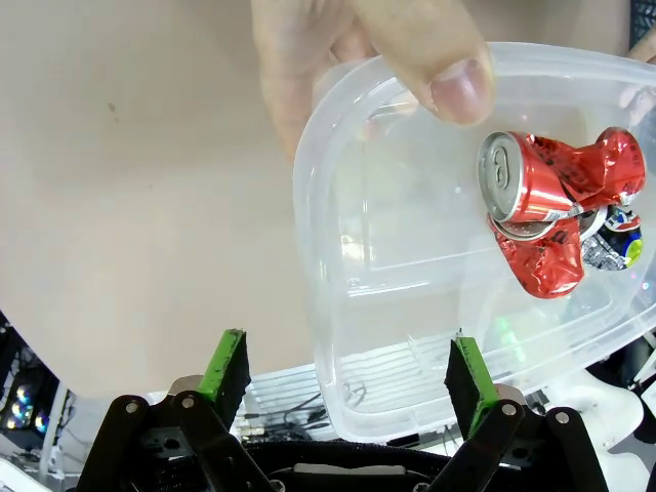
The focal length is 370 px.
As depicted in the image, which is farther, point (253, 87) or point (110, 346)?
point (110, 346)

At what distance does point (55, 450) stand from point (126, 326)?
1.464 metres

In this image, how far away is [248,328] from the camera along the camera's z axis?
48.4 cm

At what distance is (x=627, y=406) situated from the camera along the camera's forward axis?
0.546m

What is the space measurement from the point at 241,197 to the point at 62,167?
0.201 meters

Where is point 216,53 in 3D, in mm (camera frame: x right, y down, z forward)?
(-98, -174, 285)

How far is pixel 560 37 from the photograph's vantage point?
31.0 cm

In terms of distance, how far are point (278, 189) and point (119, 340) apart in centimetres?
32.3

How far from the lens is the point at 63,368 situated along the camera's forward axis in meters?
0.481

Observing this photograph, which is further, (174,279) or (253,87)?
(174,279)

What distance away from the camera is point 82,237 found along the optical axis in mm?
362

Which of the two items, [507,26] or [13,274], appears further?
[13,274]

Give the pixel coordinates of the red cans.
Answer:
(554, 196)

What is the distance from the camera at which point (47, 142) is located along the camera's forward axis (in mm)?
292

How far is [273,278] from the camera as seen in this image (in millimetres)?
440

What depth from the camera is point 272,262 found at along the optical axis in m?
0.427

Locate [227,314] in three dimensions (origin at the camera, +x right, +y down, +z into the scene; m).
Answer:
(-0.130, 0.080, 0.461)

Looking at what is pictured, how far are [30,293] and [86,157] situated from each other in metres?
0.236
